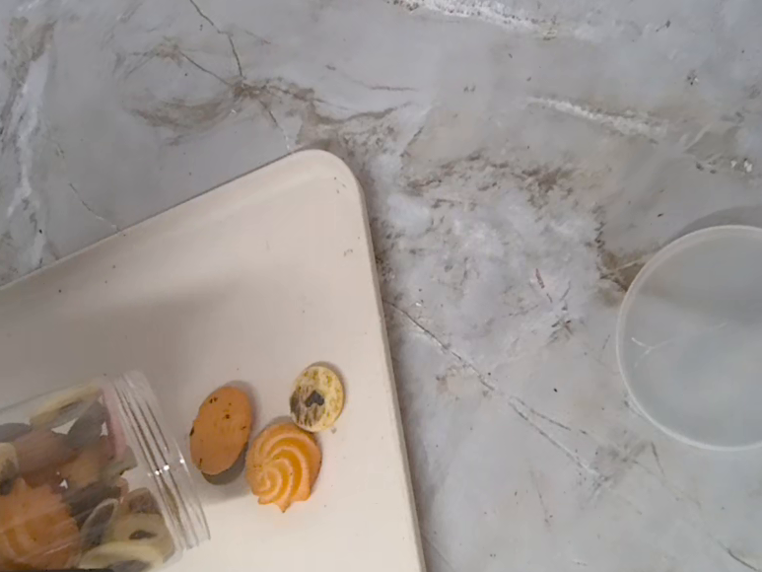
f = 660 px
Prompt: If the robot visits the pale chip cookie first and then the cookies, which way does it travel between them, left or right?
Response: Left

Prompt: To have a horizontal scan of the image reach the pale chip cookie before the cookies, should it begin at the left or right edge?
Response: Right

Prompt: If each object's y is its pixel distance from the top edge of the image, which is nearer zero, the cookies or the pale chip cookie?
Response: The pale chip cookie

Prompt: If the image were mistakenly rotated 180 degrees, which side of centre would the brown round land on, left or right?
Response: Right

Prompt: After a horizontal flip (left swapped with right), which half of the image would the brown round be in, left or right?
Response: Right

